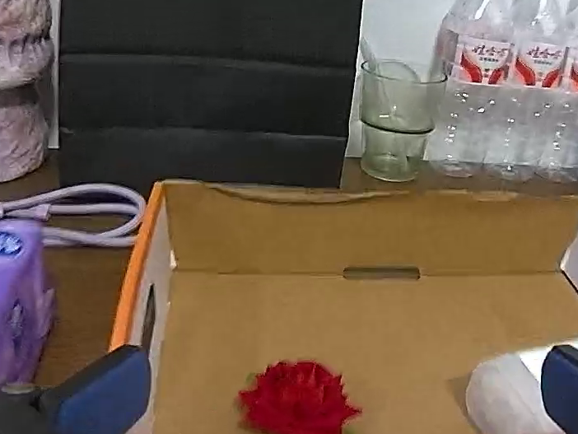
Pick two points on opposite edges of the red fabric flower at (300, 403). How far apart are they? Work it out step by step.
Actual span ≈ 5.9 cm
Edges: (248, 381), (349, 423)
Span in pixels = √((349 − 248)² + (423 − 381)²) = 109 px
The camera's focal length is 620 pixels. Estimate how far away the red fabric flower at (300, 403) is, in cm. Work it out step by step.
Distance = focal length × actual span / span in pixels = 620 × 5.9 / 109 = 33.6 cm
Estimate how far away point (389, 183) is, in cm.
62.7
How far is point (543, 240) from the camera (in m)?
0.478
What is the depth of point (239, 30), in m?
0.492
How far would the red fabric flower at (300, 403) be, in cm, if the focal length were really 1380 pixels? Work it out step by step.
Distance = focal length × actual span / span in pixels = 1380 × 5.9 / 109 = 74.7 cm
